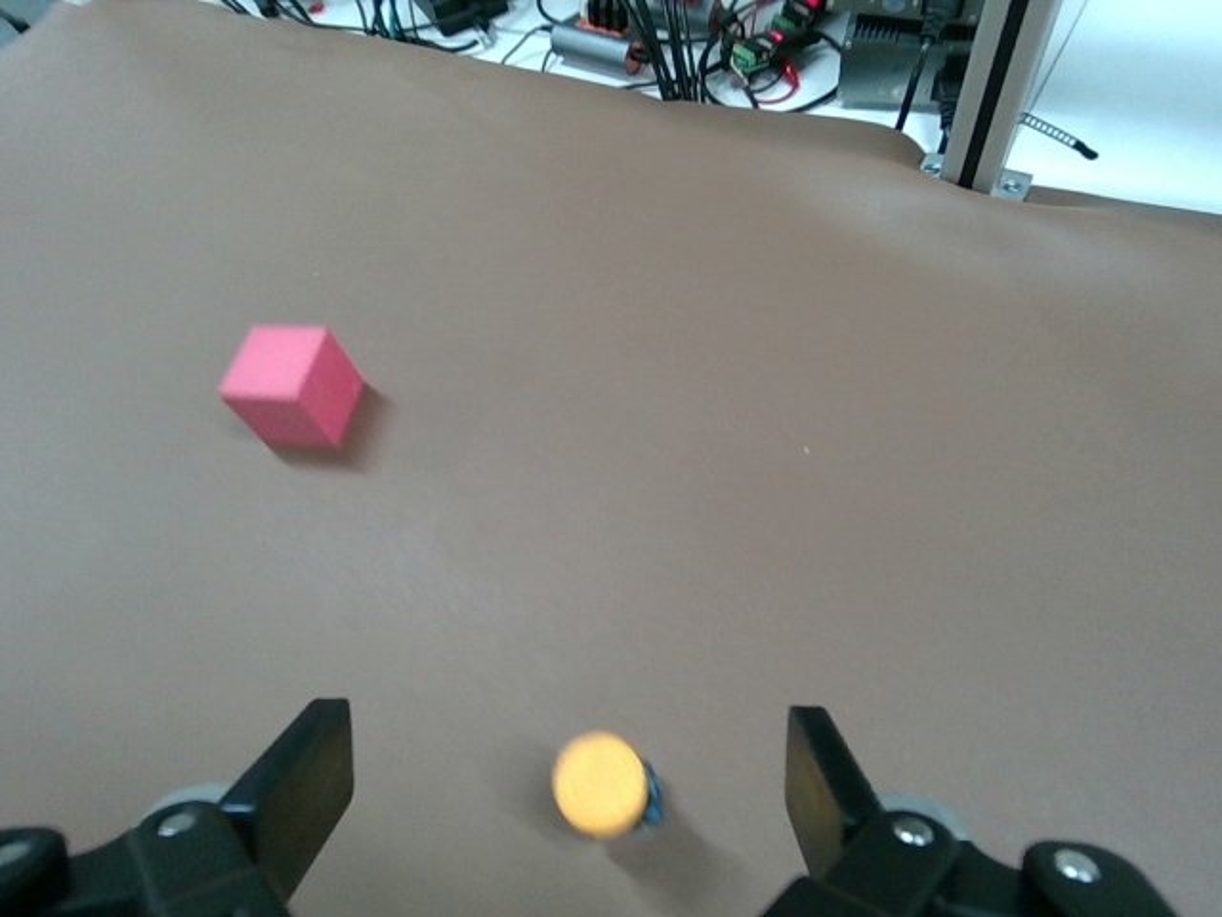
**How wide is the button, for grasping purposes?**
4.2 cm

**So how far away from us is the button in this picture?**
30.3 cm

